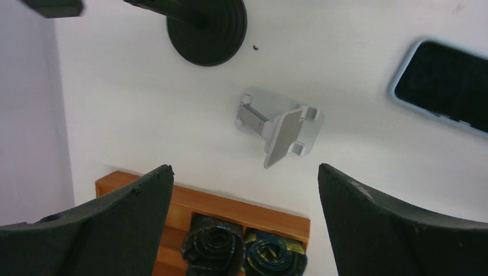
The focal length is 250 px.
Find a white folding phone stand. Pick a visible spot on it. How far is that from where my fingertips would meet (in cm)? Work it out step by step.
Where the fingertips would meet: at (244, 170), depth ≈ 14.9 cm
White folding phone stand: at (289, 132), depth ≈ 28.4 cm
Ahead = object depth - fingertip depth = 28.4 - 14.9 = 13.5 cm
Right of the fingertips ≈ 4.9 cm
Down from the fingertips ≈ -2.6 cm
Straight-line distance = sqrt(ahead^2 + right^2 + down^2) = sqrt(13.5^2 + 4.9^2 + (-2.6)^2) = 14.6 cm
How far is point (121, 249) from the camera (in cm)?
8.7
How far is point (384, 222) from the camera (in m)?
0.077
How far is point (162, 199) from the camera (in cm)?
12.9
